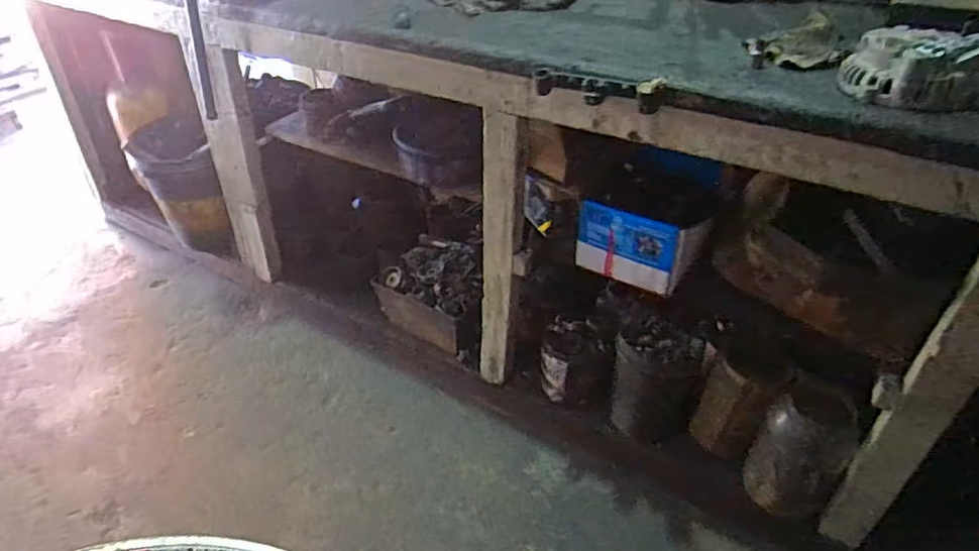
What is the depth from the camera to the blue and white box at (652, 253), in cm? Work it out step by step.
Opposite edges: (577, 240), (696, 258)
Physical size across the line of sight ≈ 21.9 cm
Size in pixels = √((696 - 577)² + (258 - 240)²) = 120 px
Focal length ≈ 590 px
Depth = focal length · physical size / size in pixels = 590 · 21.9 / 120 = 107.7 cm
